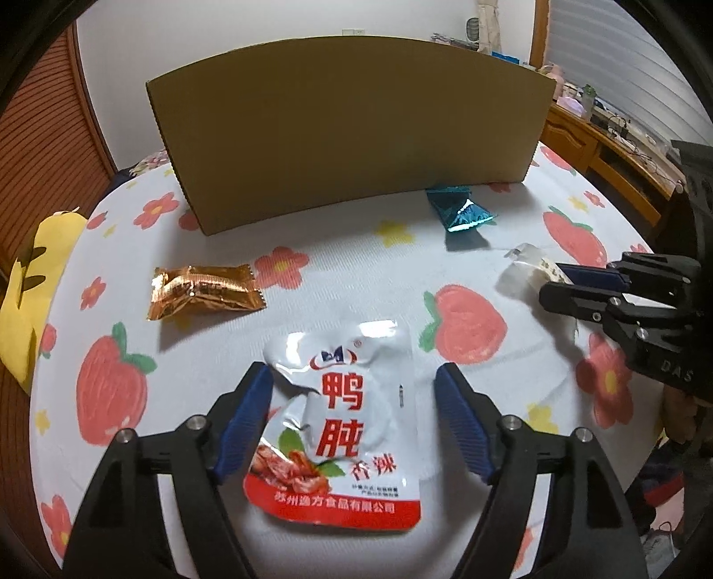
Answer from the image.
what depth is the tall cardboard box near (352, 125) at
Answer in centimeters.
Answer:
Roughly 14.7 centimeters
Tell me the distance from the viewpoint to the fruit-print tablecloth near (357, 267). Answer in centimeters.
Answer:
Roughly 16.0 centimeters
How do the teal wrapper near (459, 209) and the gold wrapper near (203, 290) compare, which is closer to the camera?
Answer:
The gold wrapper
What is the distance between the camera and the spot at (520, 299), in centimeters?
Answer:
Roughly 14.7 centimeters
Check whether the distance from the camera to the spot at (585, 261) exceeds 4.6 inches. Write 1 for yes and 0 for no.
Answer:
1
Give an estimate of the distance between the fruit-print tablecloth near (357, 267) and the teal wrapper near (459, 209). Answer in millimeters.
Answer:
Roughly 81 millimeters
